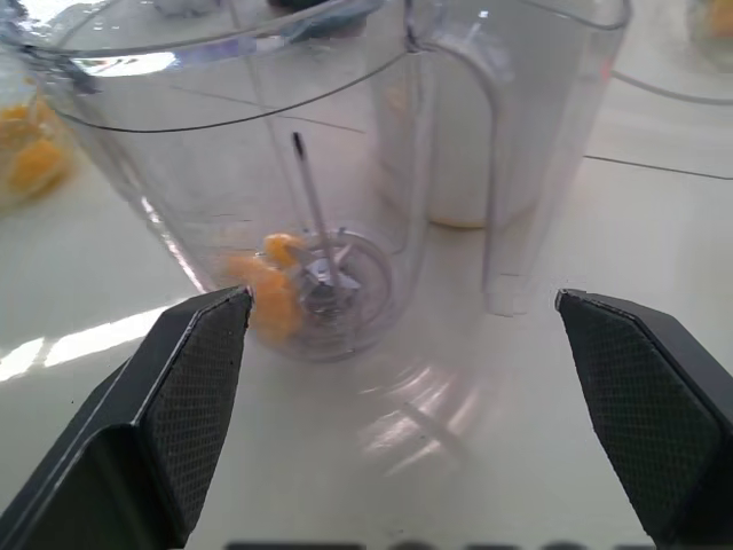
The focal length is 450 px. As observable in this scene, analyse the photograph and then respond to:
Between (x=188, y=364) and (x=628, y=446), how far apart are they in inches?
2.86

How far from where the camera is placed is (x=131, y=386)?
0.061 metres

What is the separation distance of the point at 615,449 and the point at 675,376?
2.2cm

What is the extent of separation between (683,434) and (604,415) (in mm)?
21

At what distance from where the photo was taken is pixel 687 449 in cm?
6.1

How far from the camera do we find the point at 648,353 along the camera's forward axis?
7.0 cm

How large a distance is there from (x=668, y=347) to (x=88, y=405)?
0.277ft

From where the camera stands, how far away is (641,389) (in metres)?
0.071

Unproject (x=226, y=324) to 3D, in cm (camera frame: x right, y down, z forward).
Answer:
(-2.5, 0.9, 8.5)

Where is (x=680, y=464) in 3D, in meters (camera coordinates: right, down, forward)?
(0.045, 0.026, 0.063)

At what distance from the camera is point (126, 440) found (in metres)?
0.056

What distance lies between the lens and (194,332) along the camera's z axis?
2.84 inches

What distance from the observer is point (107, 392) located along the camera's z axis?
61mm

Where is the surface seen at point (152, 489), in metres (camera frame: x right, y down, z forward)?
(-0.028, 0.029, 0.060)

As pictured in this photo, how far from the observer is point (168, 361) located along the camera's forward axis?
0.213ft

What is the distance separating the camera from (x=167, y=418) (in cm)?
6.2

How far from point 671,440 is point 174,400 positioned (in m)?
0.071

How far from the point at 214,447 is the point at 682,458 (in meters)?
0.071

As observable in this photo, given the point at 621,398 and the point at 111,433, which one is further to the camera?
the point at 621,398
